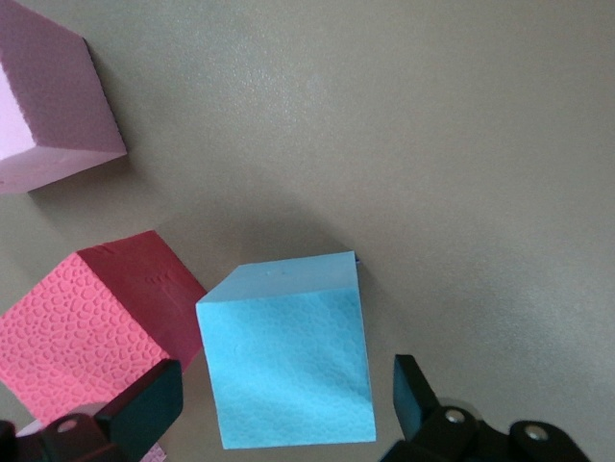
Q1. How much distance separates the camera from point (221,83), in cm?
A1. 17.9 centimeters

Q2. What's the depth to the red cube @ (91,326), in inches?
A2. 5.4 inches

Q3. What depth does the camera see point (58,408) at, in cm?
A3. 14.4 centimeters

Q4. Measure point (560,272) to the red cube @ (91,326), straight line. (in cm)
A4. 21.0 centimeters

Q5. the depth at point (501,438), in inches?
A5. 4.1 inches

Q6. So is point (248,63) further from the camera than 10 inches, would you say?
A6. no

